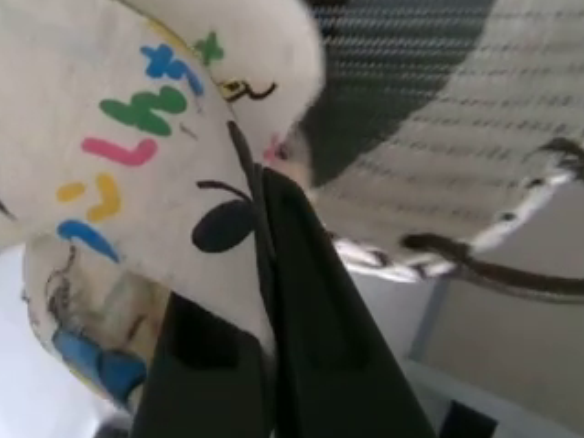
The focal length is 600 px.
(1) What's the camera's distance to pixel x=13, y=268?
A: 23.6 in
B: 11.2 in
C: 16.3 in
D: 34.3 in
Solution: A: 23.6 in
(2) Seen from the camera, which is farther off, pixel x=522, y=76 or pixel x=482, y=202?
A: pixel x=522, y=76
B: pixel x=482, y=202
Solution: A: pixel x=522, y=76
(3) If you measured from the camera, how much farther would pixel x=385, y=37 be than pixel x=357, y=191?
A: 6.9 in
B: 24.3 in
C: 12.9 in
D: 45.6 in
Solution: A: 6.9 in
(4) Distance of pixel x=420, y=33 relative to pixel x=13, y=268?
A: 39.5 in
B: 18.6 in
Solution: B: 18.6 in
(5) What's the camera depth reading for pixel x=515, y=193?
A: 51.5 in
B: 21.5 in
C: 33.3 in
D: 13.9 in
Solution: D: 13.9 in
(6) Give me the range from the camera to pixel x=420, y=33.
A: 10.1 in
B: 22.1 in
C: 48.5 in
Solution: B: 22.1 in
